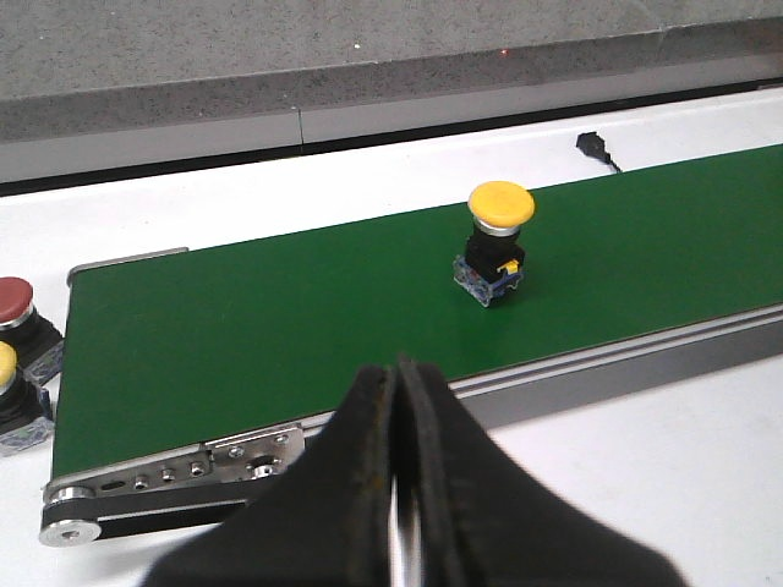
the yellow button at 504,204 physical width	4 centimetres
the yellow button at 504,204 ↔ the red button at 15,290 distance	31 centimetres
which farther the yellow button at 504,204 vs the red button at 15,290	the red button
